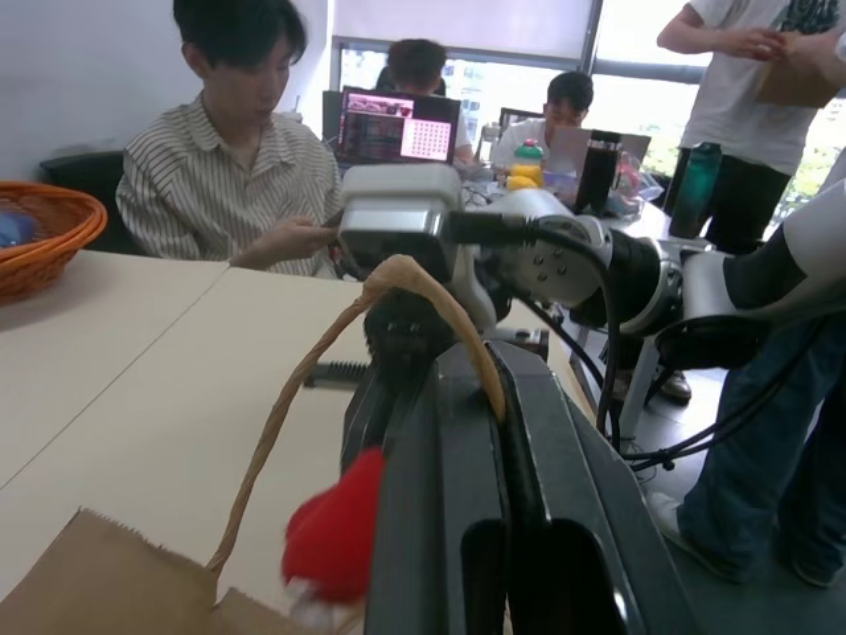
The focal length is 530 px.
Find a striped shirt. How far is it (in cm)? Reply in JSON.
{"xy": [192, 204], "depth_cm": 90.7}
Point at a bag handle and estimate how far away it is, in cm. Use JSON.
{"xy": [410, 271], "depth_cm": 8.9}
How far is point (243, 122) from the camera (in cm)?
90.5
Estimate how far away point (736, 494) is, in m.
1.04
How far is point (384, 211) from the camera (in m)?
0.19
